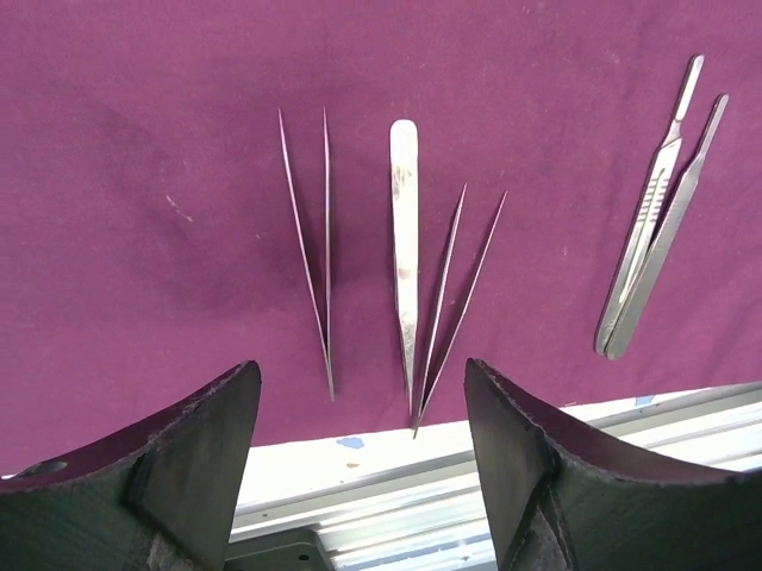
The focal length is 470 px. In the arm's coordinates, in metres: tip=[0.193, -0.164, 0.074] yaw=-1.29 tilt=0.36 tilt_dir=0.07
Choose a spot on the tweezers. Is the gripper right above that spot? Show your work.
Tweezers: pixel (324, 321)
Where the gripper would land: (357, 282)
Error right in the image ≈ -0.015 m
Error up in the image ≈ -0.019 m
Image right, in the arm's axes = (cos(yaw), sin(yaw)) = (cos(-1.29), sin(-1.29)) = (0.277, -0.961)
Image up, in the arm's axes = (-sin(yaw), cos(yaw)) = (0.961, 0.277)
Move = error right × image right + error up × image up = -0.015 × (0.277, -0.961) + (-0.019) × (0.961, 0.277) = (-0.022, 0.009) m
Target = tip + move = (0.193, -0.164) + (-0.022, 0.009) = (0.171, -0.155) m
Distance to move = √((-0.022)² + 0.009²) = 0.024 m
Lined up (within 0.02 m)? 0.024 ≥ 0.02, so no
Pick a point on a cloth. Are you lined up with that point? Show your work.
Cloth: pixel (151, 273)
Where the gripper would land: (357, 282)
Error right in the image ≈ -0.084 m
Error up in the image ≈ 0.009 m
Image right, in the arm's axes = (cos(yaw), sin(yaw)) = (cos(-1.29), sin(-1.29)) = (0.277, -0.961)
Image up, in the arm's axes = (-sin(yaw), cos(yaw)) = (0.961, 0.277)
Move = error right × image right + error up × image up = -0.084 × (0.277, -0.961) + 0.009 × (0.961, 0.277) = (-0.015, 0.083) m
Target = tip + move = (0.193, -0.164) + (-0.015, 0.083) = (0.178, -0.081) m
Distance to move = √((-0.015)² + 0.083²) = 0.084 m
Lined up (within 0.02 m)? 0.084 ≥ 0.02, so no
